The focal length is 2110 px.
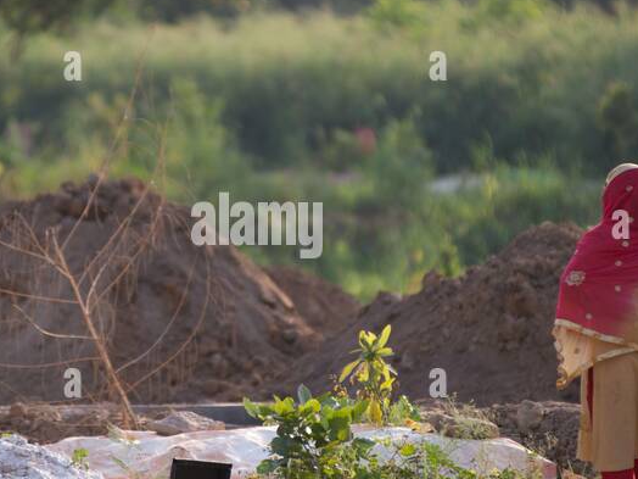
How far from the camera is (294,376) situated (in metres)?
13.9

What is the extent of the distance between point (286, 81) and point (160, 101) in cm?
230

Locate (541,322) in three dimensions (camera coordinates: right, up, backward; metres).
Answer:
(1.42, -0.53, -13.50)

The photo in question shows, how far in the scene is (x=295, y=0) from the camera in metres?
49.9

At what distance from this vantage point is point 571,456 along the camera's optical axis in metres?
11.1

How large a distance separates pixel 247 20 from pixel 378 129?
30.2ft

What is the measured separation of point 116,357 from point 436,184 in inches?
466

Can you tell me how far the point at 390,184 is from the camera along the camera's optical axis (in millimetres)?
25007

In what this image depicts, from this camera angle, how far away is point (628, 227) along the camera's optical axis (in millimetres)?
8386

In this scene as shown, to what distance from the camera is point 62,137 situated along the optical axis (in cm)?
3024

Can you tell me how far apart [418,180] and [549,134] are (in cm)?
234

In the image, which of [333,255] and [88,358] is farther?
[333,255]

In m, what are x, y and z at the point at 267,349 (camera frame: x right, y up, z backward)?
(-0.37, -0.77, -14.90)

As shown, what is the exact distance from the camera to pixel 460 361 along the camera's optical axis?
13527 mm

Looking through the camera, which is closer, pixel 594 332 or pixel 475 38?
pixel 594 332

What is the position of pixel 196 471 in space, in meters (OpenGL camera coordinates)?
(-0.53, -0.99, -9.05)

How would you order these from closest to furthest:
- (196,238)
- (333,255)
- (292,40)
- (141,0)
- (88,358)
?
(88,358)
(196,238)
(333,255)
(292,40)
(141,0)

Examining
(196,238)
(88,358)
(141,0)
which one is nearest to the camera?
(88,358)

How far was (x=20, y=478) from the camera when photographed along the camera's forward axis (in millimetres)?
9235

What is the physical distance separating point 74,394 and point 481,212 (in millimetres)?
9106

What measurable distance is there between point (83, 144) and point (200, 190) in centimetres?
309

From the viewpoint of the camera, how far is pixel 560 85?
27556 mm

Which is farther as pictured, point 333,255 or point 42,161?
point 42,161
